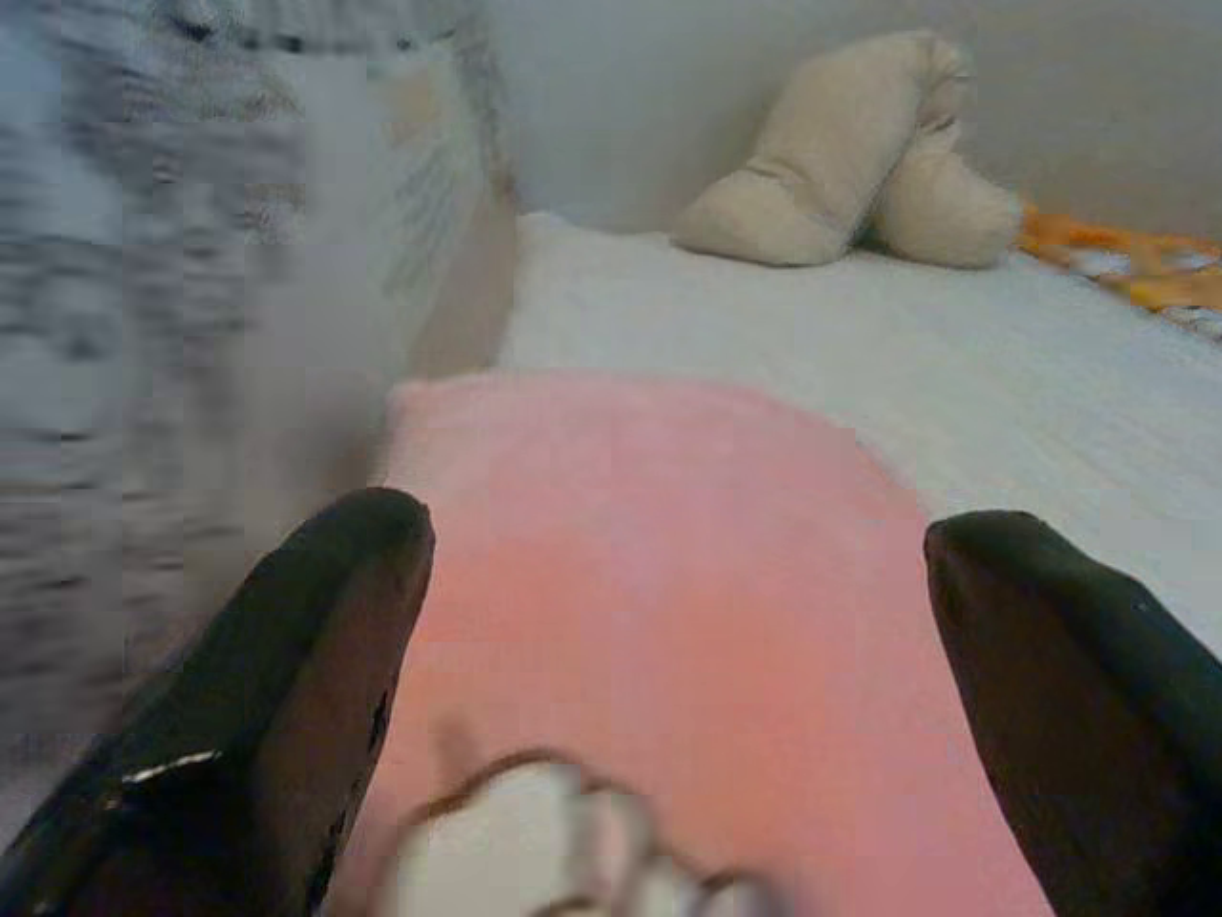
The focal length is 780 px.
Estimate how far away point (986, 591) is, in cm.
8.7
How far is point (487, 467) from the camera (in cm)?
26.4
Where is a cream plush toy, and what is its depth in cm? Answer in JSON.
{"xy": [854, 157], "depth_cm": 98.3}
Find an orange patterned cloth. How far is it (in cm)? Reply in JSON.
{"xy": [1169, 276], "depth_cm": 100.7}
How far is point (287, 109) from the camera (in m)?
0.314
